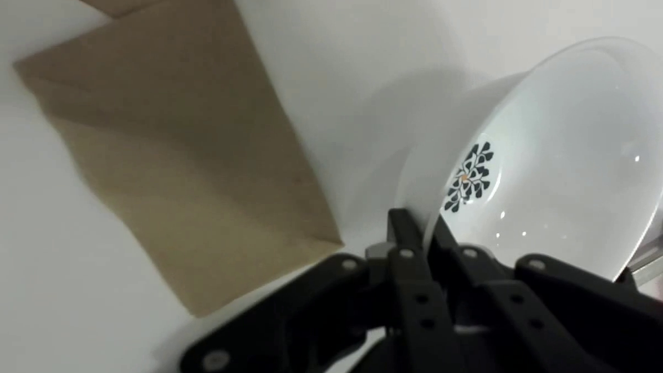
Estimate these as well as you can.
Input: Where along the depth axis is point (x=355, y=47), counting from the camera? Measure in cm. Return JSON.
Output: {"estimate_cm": 21.9}
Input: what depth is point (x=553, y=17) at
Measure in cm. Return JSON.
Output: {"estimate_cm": 23.9}
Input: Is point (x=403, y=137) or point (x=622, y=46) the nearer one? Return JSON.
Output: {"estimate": "point (x=622, y=46)"}
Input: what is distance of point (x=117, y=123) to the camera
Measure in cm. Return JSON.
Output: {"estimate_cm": 20.3}
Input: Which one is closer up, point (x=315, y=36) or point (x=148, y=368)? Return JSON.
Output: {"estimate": "point (x=315, y=36)"}
